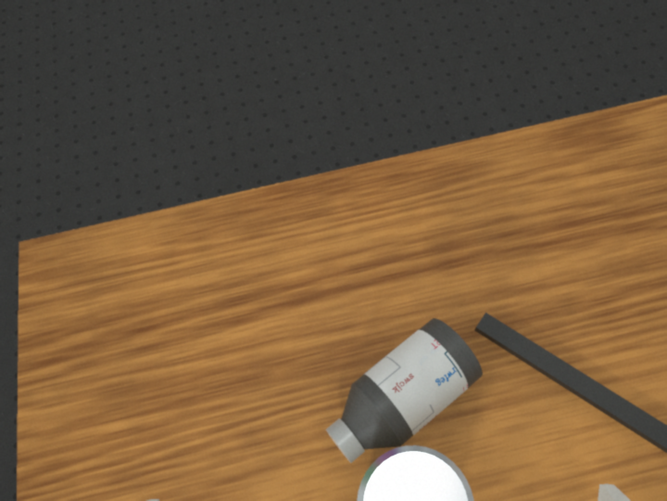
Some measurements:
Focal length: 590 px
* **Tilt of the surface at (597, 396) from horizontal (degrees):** 1 deg
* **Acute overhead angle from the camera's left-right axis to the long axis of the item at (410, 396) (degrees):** 38 deg
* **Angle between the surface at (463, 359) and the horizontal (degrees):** 28 deg
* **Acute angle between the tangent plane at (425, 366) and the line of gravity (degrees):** 89 deg
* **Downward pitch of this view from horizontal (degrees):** 64 deg
